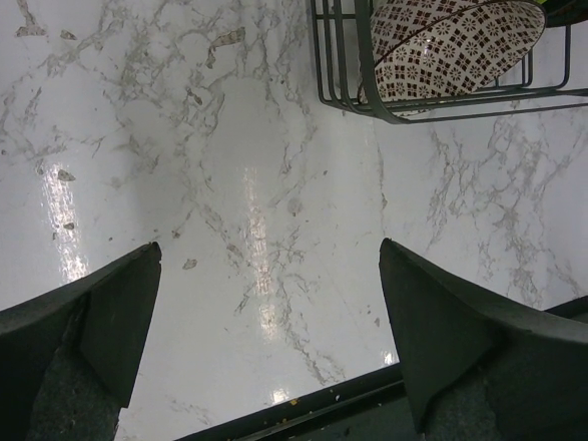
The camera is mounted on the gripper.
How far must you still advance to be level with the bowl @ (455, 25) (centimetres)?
19.6
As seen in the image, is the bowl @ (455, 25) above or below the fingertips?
above
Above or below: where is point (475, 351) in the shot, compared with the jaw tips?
below
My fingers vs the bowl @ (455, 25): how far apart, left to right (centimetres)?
right: 13.3
